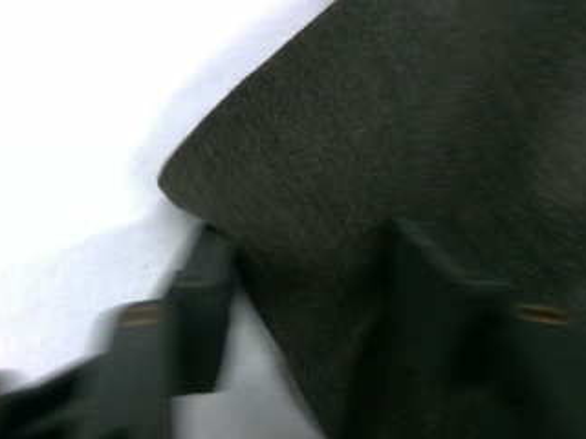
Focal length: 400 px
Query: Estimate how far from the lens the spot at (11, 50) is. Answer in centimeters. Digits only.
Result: 11.6
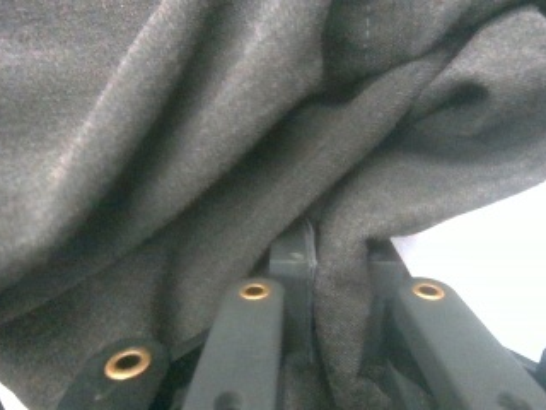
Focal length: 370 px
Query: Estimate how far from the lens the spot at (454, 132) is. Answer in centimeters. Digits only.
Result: 9.7
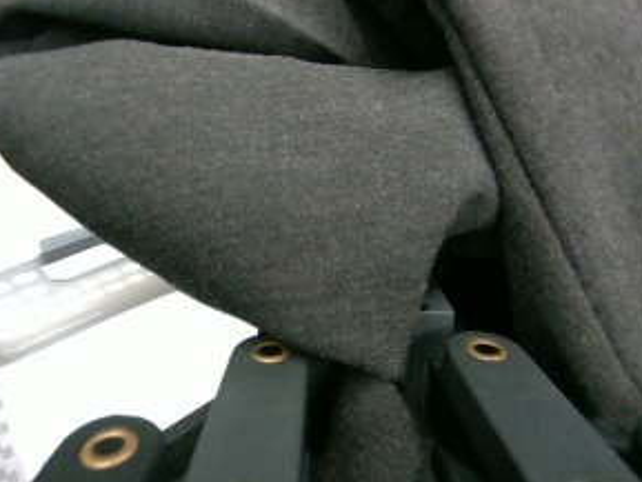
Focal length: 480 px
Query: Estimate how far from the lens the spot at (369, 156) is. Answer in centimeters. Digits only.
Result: 7.7
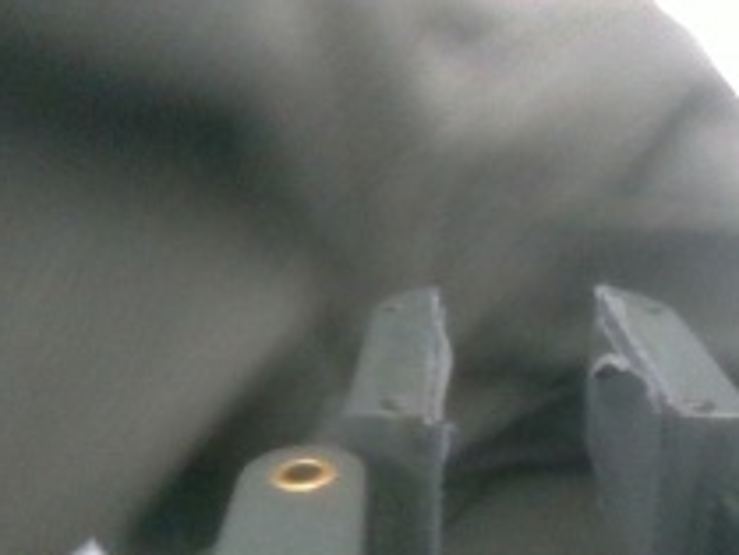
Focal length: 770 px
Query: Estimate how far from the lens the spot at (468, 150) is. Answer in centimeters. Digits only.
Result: 17.2
